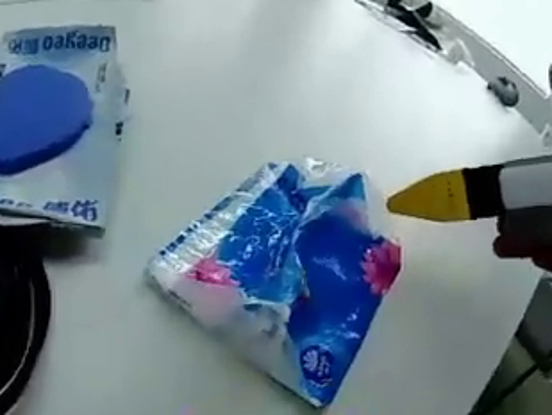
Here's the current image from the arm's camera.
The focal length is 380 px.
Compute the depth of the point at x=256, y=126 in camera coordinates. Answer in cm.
29.6 centimetres.
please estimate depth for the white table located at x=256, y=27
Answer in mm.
485 millimetres.
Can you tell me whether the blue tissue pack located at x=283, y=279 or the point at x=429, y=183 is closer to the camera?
The blue tissue pack located at x=283, y=279.
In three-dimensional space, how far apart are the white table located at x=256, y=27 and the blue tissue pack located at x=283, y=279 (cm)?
43.5 centimetres.
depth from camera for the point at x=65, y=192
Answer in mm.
171 millimetres.
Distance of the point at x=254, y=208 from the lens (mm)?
222 millimetres.
